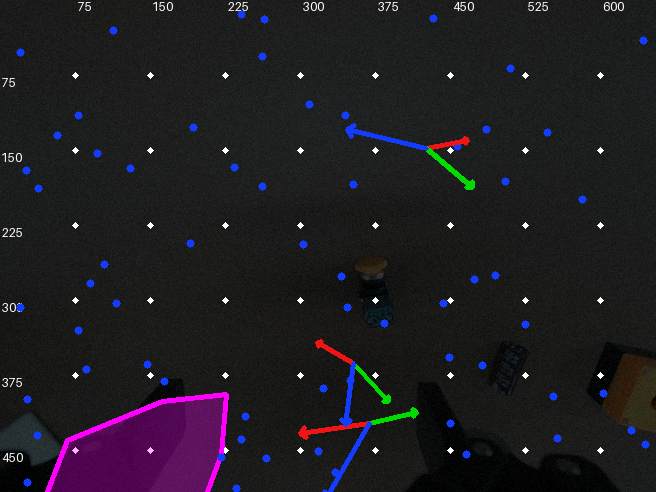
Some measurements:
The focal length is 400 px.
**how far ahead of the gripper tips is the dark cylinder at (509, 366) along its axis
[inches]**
About 12.1 in, forward only.

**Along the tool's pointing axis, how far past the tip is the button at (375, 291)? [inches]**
Approx. 11.9 in.

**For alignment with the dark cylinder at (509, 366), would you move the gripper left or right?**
For the dark cylinder at (509, 366), it's right.

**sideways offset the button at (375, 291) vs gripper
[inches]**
2.6 in to the right, more or less.

